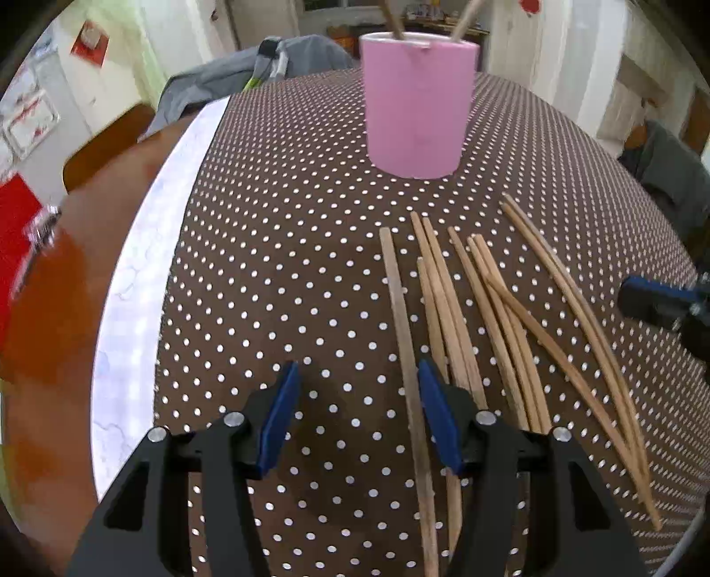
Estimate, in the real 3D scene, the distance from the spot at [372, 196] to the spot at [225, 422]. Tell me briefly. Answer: About 16.3 cm, straight-line.
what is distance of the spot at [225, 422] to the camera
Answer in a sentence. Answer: That's 7.0 cm.
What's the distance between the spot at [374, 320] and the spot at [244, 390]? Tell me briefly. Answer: Around 7.5 cm.
